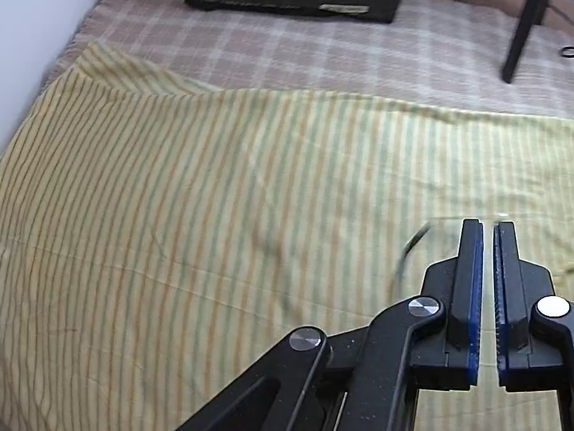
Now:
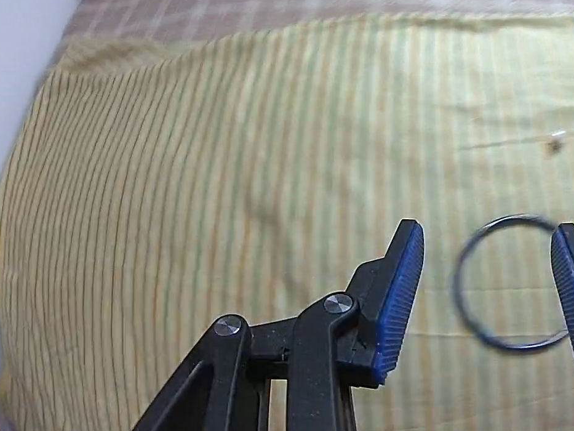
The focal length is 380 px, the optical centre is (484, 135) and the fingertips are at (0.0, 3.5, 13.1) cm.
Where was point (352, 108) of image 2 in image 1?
[346, 174]
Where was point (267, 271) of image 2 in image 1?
[268, 294]
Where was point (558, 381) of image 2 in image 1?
[487, 400]
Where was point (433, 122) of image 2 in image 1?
[408, 194]
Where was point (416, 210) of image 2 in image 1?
[389, 261]
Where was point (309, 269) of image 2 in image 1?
[303, 296]
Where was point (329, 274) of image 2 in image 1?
[319, 302]
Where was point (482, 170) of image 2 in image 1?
[441, 237]
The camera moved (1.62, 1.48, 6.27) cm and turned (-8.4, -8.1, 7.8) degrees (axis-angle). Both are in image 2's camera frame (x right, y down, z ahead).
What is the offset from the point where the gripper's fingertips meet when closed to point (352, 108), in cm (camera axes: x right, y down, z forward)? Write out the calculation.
Same point in image 1: (346, 174)
Lens distortion: small
Without the rotation = (346, 174) rotated by (8.4, 8.1, -7.8) degrees = (407, 132)
Disparity in x = 407 - 352 = 55 px
Pixels from centre = 407 - 484 = -77 px
Depth = (focal length * move right - pixels from centre * move ahead) / disparity = (380 * 1.62 - (-77) * 6.27) / 55 = (615.6 - (-482.79)) / 55 = 1098.39 / 55 = 20.0 cm
Right of the camera: about -7.3 cm
Down from the camera: about -1.5 cm
From the fingertips = (right, down, depth) - fingertips = (-7.3, -1.5, 20.0) - (0.0, 3.5, 13.1) = (-7.3, -5.0, 6.9) cm
Would the fingertips close on that exact spot? no
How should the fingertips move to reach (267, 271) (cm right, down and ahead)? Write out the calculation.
Same point in image 1: (268, 294)
Lens distortion: noticeable, but triangulation still works here
Without the rotation = (268, 294) rotated by (8.4, 8.1, -7.8) degrees = (360, 246)
Disparity in x = 360 - 267 = 93 px
Pixels from centre = 360 - 484 = -124 px
Depth = (focal length * move right - pixels from centre * move ahead) / disparity = (380 * 1.62 - (-124) * 6.27) / 93 = (615.6 - (-777.48)) / 93 = 1393.08 / 93 = 15.0 cm
Right of the camera: about -10.3 cm
Down from the camera: about 6.4 cm
From the fingertips = (right, down, depth) - fingertips = (-10.3, 6.4, 15.0) - (0.0, 3.5, 13.1) = (-10.3, 2.9, 1.9) cm
Would the fingertips close on that exact spot? no
